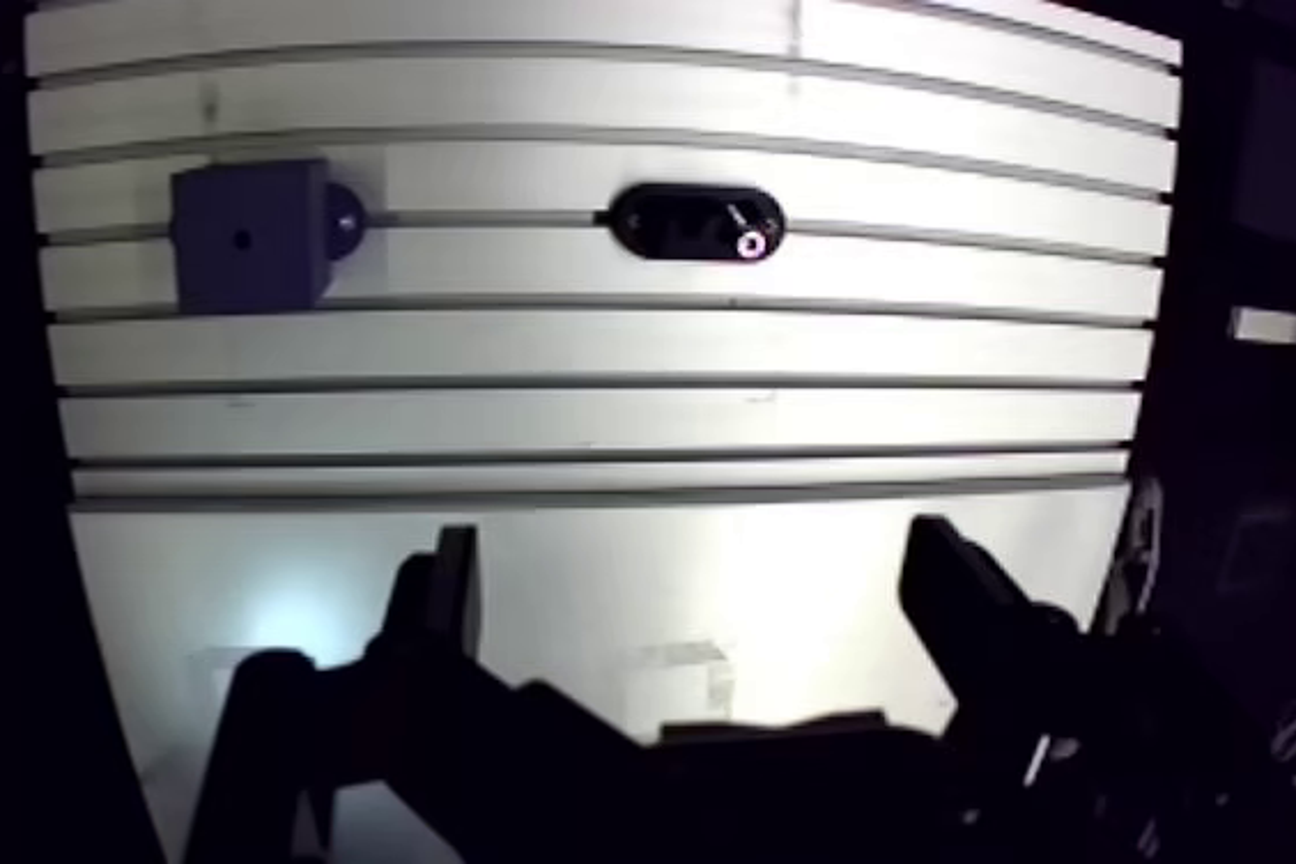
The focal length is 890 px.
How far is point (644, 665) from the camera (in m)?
0.611
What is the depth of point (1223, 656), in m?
2.020
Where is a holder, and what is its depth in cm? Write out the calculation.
Location: (697, 221)
Edges: (596, 221), (784, 221)
Span in pixels = 784 − 596 = 188 px
Physical span ≈ 11.4 cm
Depth = focal length × physical span ÷ span in pixels = 890 × 11.4 ÷ 188 = 54.0 cm
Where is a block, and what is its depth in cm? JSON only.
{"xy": [249, 233], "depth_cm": 42.7}
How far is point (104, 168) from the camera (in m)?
0.468
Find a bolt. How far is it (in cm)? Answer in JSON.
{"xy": [747, 240], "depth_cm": 50.1}
